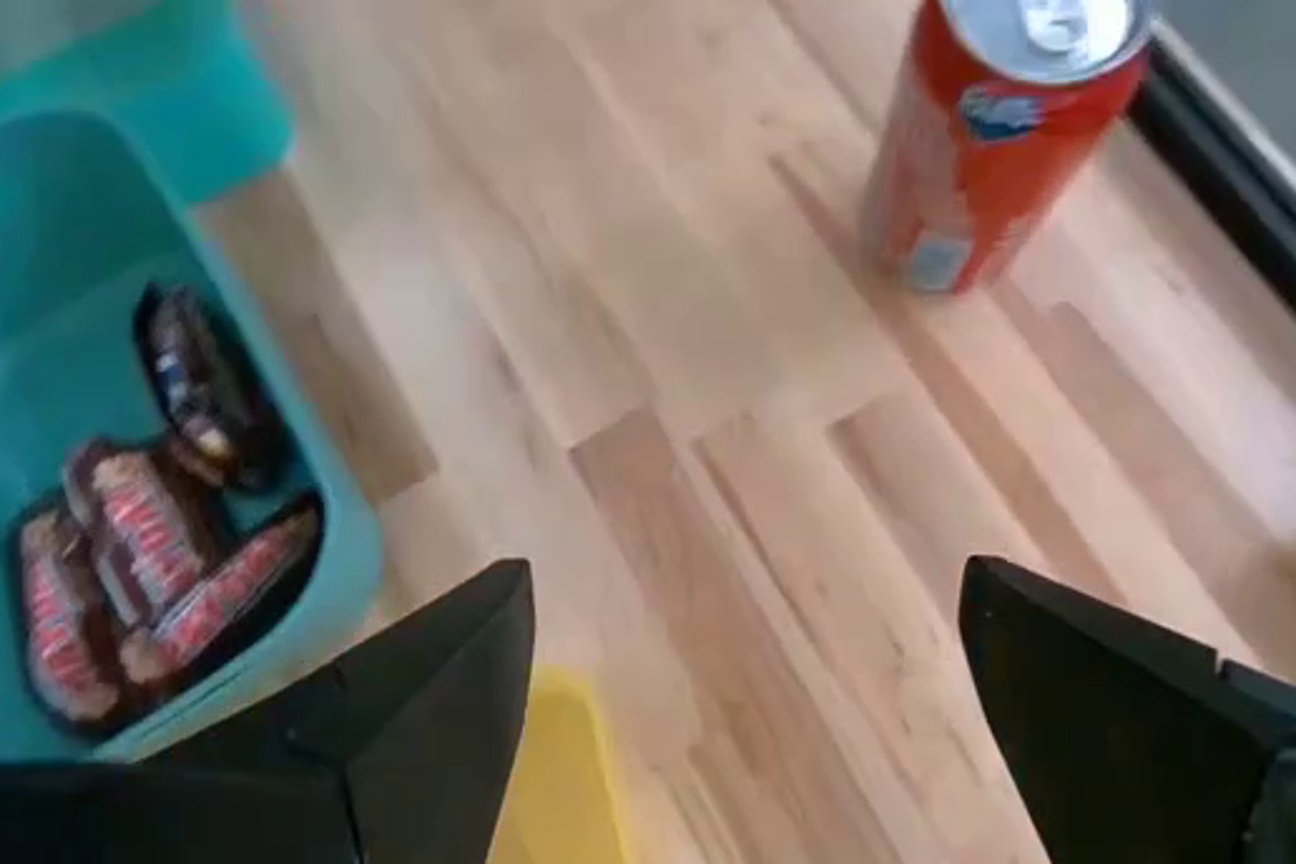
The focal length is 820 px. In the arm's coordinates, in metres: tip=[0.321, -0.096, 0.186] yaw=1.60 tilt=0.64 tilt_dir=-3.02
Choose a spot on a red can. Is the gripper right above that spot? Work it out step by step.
Red can: at (998, 126)
Where the gripper would land: (745, 652)
Gap right in the image ~ 0.071 m
Gap up in the image ~ 0.136 m
Image right, in the arm's axes = (cos(yaw), sin(yaw)) = (cos(1.60), sin(1.60)) = (-0.029, 1.000)
Image up, in the arm's axes = (-sin(yaw), cos(yaw)) = (-1.000, -0.029)
Move = gap right * image right + gap up * image up = 0.071 * (-0.029, 1.000) + 0.136 * (-1.000, -0.029) = (-0.138, 0.067) m
Goal = tip + move = (0.321, -0.096) + (-0.138, 0.067) = (0.183, -0.029) m
Distance to move = sqrt((-0.138)**2 + 0.067**2) = 0.153 m
Lined up (within 0.02 m)? 0.153 >= 0.02, so no
